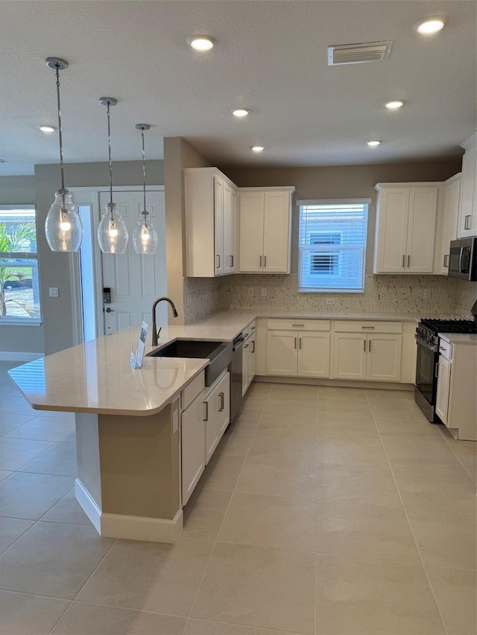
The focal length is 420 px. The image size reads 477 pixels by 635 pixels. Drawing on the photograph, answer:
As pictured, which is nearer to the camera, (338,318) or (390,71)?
(390,71)

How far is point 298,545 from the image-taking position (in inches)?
90.6

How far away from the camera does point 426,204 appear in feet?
15.7

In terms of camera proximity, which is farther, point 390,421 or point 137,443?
point 390,421

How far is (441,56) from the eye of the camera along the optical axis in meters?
2.32

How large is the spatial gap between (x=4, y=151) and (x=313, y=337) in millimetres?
4053

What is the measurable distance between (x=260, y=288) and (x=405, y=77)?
331cm

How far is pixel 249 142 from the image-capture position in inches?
161

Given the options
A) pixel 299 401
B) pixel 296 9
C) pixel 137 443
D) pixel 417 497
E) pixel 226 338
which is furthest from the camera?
pixel 299 401

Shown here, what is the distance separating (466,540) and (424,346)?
7.39ft

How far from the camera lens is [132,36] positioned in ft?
6.92

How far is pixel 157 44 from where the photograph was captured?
2.19 meters

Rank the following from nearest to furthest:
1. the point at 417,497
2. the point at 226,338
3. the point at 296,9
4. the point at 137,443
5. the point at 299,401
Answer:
the point at 296,9, the point at 137,443, the point at 417,497, the point at 226,338, the point at 299,401

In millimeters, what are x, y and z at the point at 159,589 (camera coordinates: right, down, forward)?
(-373, 1293, 1979)

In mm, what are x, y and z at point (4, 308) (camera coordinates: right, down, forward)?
(-3553, -136, 6328)

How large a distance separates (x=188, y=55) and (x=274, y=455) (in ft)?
9.25

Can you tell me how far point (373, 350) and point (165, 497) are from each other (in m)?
3.32

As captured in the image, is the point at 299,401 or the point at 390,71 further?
the point at 299,401

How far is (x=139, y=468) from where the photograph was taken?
2.27m

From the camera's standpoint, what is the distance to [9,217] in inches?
240

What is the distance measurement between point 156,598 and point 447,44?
310 centimetres

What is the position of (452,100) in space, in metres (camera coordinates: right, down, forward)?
(1.52, -1.54, 2.97)

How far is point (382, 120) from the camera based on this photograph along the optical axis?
11.3 feet
